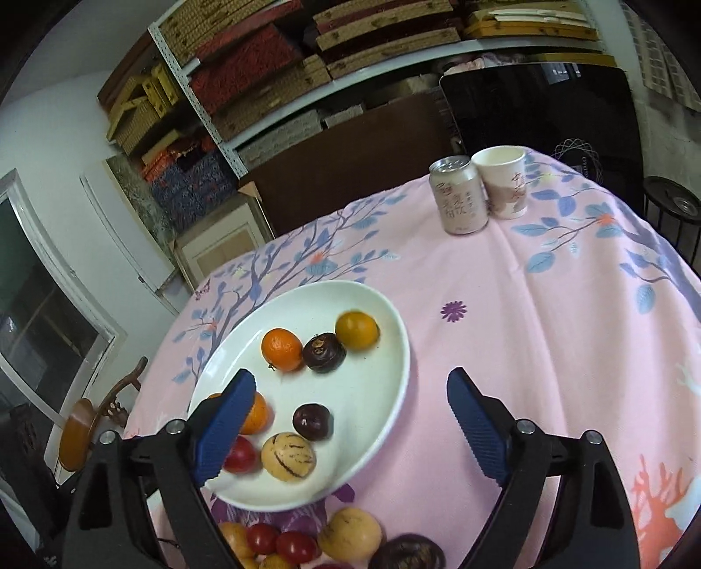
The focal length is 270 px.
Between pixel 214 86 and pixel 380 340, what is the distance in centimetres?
112.5

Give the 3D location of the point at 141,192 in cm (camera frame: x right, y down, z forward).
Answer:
(-121.2, -61.3, 110.3)

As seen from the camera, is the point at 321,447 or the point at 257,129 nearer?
the point at 321,447

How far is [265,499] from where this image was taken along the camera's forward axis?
15.7 cm

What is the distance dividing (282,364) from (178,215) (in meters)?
1.477

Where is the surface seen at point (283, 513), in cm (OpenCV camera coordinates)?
(-5.7, 17.7, 16.6)

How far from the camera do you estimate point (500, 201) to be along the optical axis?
0.947 feet

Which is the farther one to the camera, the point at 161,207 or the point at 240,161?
the point at 161,207

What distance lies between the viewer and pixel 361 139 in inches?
35.57

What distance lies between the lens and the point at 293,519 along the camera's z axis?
15.8 cm

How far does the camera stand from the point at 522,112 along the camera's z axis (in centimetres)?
65.0

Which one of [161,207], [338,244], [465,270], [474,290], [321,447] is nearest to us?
[321,447]

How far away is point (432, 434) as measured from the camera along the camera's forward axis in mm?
174

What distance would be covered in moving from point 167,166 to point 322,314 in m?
1.447

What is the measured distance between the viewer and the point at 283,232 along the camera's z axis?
1.146 metres

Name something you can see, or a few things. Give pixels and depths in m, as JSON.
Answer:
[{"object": "yellow-orange fruit", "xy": [357, 328], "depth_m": 0.236}, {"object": "dark brown fruit", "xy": [324, 352], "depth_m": 0.244}, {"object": "paper cup", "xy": [503, 184], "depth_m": 0.268}, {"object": "orange mandarin", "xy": [282, 349], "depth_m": 0.252}]

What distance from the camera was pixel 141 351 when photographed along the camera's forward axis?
1.024 metres

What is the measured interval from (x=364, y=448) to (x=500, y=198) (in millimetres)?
315
